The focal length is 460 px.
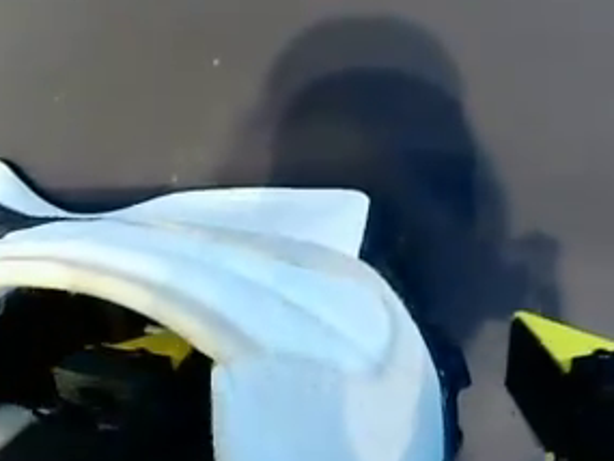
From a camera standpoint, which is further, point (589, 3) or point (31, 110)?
point (31, 110)

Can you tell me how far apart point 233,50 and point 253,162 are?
1.60 inches

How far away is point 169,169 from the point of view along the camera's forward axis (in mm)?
159

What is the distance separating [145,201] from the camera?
162mm

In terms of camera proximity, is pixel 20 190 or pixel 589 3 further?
pixel 20 190

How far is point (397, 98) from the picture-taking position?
0.482 ft

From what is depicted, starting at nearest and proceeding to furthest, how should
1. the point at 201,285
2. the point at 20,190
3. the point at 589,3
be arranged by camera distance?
the point at 201,285
the point at 589,3
the point at 20,190

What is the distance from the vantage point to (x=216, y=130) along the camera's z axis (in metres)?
0.16

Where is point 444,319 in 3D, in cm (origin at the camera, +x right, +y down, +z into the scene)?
(4.8, 3.3, 15.5)

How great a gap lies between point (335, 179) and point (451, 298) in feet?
0.19

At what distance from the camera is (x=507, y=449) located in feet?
0.53

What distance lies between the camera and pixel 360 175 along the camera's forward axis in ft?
0.50

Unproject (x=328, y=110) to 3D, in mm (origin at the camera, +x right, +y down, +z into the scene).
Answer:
(7, -40, 150)

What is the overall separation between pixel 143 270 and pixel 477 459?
0.508ft

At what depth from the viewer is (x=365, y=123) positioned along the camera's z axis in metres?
0.15

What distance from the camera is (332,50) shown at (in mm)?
147

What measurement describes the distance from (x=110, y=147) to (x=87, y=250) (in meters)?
0.09

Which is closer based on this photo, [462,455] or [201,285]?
[201,285]

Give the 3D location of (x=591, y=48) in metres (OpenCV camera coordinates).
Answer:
(0.105, -0.065, 0.136)

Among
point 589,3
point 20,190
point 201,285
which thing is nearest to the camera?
point 201,285

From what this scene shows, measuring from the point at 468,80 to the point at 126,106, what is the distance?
0.13 m

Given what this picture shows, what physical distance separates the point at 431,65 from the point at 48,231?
5.02 inches

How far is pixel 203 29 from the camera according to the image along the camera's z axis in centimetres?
15.1
